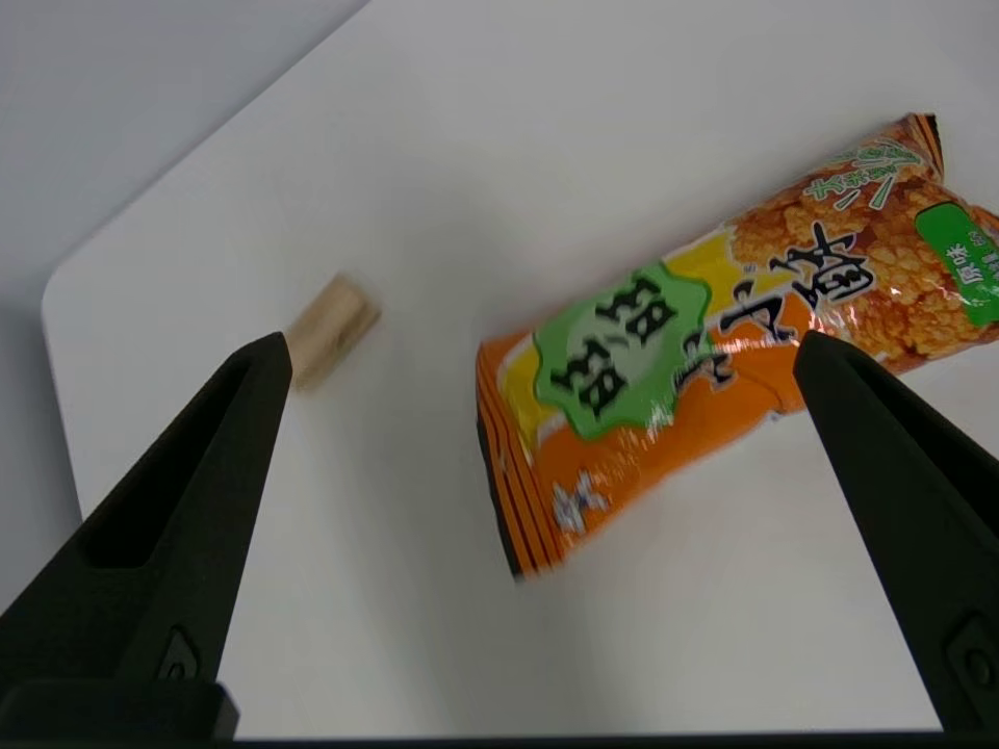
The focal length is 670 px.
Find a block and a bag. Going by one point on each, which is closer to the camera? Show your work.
Block: pixel (332, 327), depth ~ 35.0 cm
Bag: pixel (763, 323), depth ~ 23.0 cm
Depths: 23.0 < 35.0
Answer: bag
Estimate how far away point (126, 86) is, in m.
0.403
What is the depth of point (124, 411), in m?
0.425
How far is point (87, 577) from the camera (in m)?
0.072
